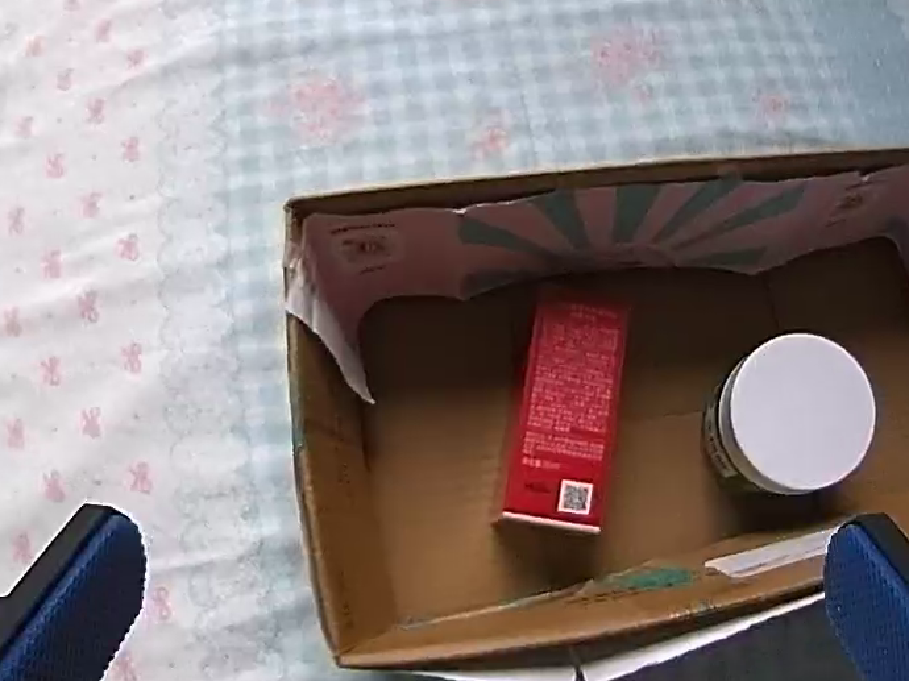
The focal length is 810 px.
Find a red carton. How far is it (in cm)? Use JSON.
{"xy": [568, 410], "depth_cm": 33.2}
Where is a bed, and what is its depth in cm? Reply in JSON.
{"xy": [94, 140], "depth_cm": 41.2}
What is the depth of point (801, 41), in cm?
44.8
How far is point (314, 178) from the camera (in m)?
0.407
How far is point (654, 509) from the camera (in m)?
0.356
